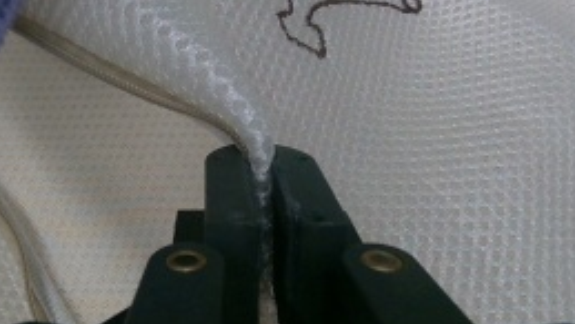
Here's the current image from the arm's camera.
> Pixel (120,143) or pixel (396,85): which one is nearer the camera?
pixel (120,143)
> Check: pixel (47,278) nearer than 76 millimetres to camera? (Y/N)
N
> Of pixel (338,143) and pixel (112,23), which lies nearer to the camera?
pixel (112,23)
